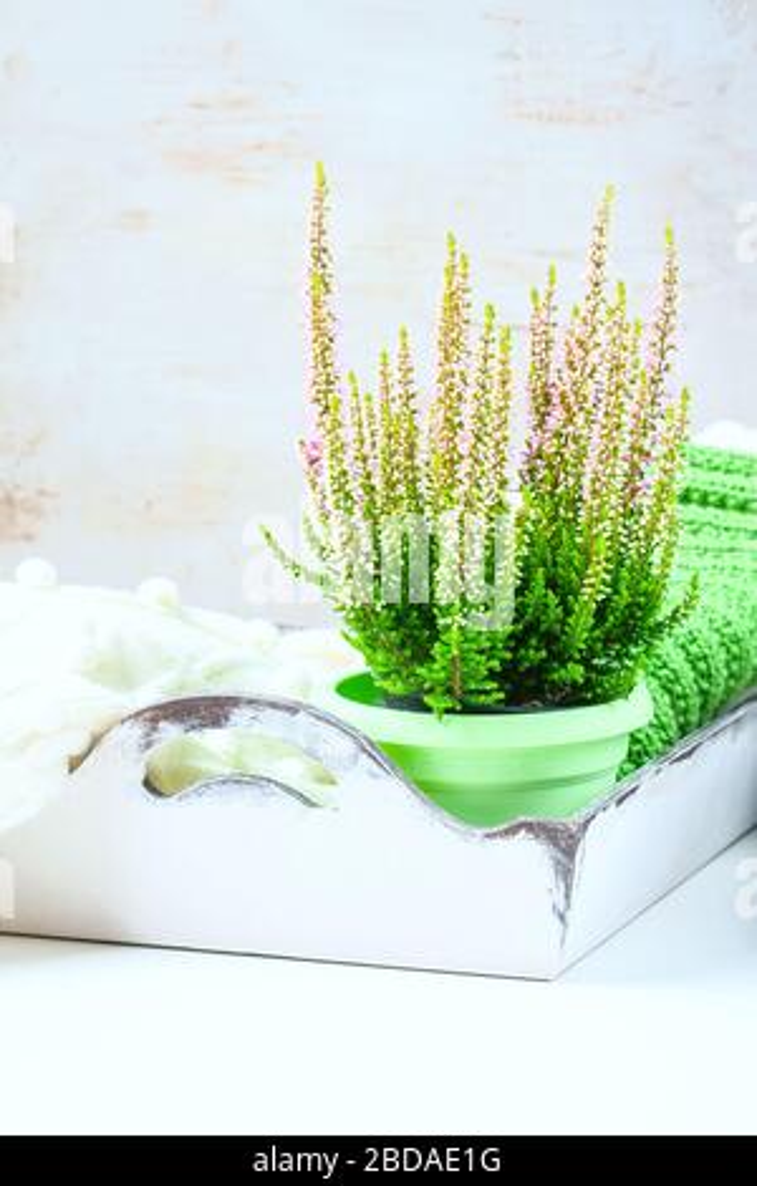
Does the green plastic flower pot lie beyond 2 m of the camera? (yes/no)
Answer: no
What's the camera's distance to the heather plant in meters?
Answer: 1.22
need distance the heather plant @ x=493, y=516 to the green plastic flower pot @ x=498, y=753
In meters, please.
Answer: 0.11
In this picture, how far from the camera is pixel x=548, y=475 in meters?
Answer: 1.24
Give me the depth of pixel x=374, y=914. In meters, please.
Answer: 1.20
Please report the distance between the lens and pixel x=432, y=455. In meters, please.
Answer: 1.22
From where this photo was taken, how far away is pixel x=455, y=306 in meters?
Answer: 1.22
